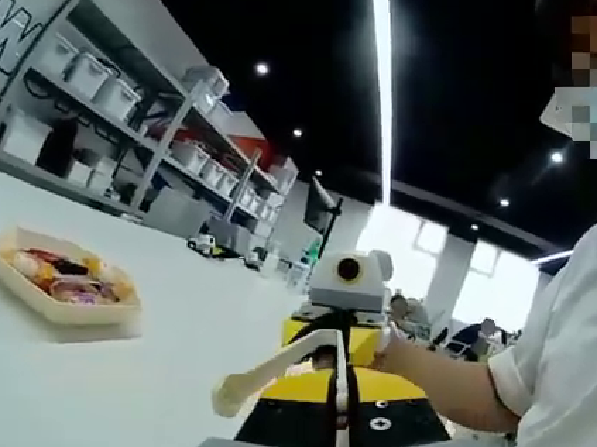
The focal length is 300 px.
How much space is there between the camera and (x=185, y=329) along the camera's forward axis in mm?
375

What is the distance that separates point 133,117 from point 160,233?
5.757ft

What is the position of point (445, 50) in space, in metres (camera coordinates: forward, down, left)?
(1.892, -1.432, -1.120)

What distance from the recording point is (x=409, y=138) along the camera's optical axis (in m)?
3.397

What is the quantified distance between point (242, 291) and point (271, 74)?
3117 mm

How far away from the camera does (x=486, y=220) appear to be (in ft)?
13.608

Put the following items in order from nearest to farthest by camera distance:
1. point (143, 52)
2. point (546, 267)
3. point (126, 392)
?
point (126, 392) → point (143, 52) → point (546, 267)

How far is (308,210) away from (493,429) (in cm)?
193.5

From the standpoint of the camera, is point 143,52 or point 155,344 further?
point 143,52

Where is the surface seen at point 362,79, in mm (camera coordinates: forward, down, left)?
(2768, -1492, -609)

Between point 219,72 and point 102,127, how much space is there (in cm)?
119.2

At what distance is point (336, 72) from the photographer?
2833 mm

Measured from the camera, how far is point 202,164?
2917mm

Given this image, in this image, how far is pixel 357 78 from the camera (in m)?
2.782

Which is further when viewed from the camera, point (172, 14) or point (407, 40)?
point (172, 14)

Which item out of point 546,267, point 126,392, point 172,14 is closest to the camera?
point 126,392

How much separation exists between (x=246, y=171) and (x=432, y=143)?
7.491 feet

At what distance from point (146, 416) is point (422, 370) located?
0.330m

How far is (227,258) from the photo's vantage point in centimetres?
146.0

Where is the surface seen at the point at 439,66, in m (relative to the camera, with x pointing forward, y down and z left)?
(2.106, -1.382, -1.161)

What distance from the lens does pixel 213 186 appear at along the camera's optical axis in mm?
3152

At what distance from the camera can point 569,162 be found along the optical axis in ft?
6.904

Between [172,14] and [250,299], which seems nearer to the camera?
[250,299]
